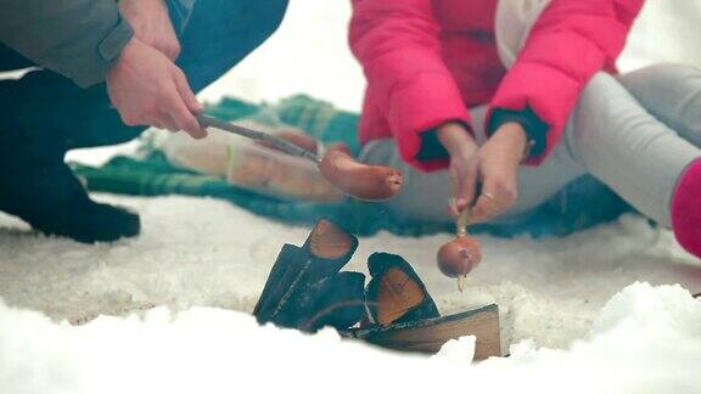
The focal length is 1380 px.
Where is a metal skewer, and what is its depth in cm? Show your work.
Position in the image: (257, 136)
Endpoints: (197, 116), (320, 161)
Apparent span = sqrt((320 - 197)**2 + (161 - 116)**2) = 131 px
True span ~ 20.2 cm
Distance = focal length * true span / apparent span = 1380 * 20.2 / 131 = 212.8 cm
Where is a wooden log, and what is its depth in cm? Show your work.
Position in the image: (438, 333)
Endpoints: (342, 335), (498, 330)
Apparent span = sqrt((498 - 342)**2 + (335 - 330)**2) = 156 px
True span ~ 21.2 cm
Distance = focal length * true span / apparent span = 1380 * 21.2 / 156 = 187.5 cm
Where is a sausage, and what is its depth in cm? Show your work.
Position in the image: (359, 176)
Endpoints: (320, 163), (398, 190)
Apparent span = sqrt((398 - 320)**2 + (190 - 163)**2) = 83 px
True span ~ 11.6 cm
Distance = focal length * true span / apparent span = 1380 * 11.6 / 83 = 192.9 cm
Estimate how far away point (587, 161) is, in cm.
238.1
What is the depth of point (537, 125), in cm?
225.1
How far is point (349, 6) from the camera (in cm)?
234.2
